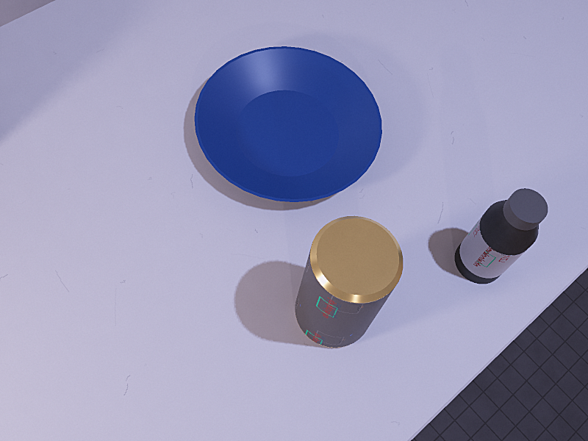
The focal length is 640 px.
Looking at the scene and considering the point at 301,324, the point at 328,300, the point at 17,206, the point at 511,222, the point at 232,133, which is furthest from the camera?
the point at 232,133

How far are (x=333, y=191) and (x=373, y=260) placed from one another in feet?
0.478

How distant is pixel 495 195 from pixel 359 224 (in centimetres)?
22.5

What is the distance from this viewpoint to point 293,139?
2.035 feet

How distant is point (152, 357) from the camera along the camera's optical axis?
0.518 meters

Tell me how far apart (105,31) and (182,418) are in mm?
405

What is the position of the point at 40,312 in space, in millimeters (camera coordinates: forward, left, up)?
(526, 210, -76)

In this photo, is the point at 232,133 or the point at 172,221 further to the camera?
the point at 232,133

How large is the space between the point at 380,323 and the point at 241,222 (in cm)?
15.4

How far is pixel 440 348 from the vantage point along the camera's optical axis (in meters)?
0.543

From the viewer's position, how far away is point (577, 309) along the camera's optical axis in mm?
1482

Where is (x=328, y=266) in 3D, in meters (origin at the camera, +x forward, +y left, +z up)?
(0.435, -0.023, -0.031)

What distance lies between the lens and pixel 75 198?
22.63 inches

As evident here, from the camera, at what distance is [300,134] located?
0.623 metres

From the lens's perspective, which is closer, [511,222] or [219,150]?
[511,222]

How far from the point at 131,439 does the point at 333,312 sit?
18.7 centimetres

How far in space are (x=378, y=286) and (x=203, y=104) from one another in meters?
0.274

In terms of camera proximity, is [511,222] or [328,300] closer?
[328,300]

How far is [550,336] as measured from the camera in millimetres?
1445

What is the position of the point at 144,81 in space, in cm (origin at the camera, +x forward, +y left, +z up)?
(64.0, 15.1, 13.9)

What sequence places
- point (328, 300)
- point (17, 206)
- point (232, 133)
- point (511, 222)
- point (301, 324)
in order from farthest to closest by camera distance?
point (232, 133), point (17, 206), point (301, 324), point (511, 222), point (328, 300)

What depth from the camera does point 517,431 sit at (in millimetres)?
1342

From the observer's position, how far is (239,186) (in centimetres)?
56.8
